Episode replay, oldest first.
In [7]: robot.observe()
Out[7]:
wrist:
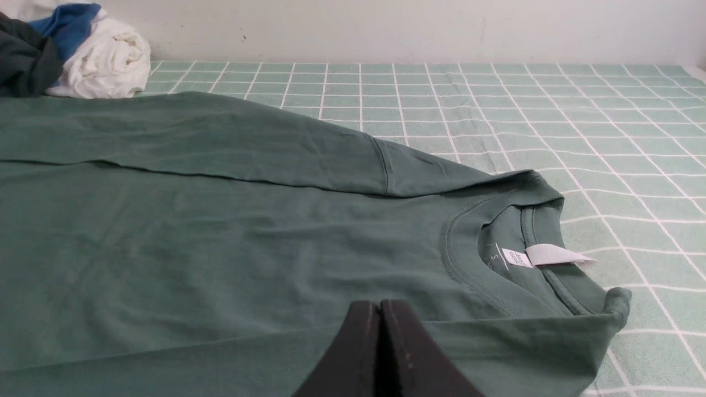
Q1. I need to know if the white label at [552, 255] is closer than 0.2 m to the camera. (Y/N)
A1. N.

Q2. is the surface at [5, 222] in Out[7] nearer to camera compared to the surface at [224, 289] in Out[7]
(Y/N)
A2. N.

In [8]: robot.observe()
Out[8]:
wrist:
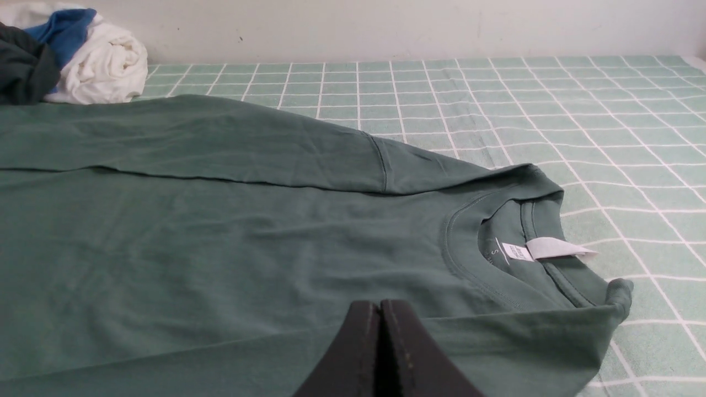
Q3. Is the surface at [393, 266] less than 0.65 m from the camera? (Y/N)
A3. Y.

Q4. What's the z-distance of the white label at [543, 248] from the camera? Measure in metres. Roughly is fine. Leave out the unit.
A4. 0.37

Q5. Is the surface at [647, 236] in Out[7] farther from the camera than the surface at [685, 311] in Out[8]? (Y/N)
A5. Y.

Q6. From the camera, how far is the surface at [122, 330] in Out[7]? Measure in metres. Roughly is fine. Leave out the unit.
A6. 0.31

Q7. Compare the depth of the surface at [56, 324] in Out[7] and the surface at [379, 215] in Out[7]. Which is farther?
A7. surface at [379, 215] in Out[7]

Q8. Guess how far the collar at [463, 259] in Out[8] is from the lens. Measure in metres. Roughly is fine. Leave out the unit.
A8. 0.36

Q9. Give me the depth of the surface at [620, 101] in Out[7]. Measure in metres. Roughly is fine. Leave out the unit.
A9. 0.63

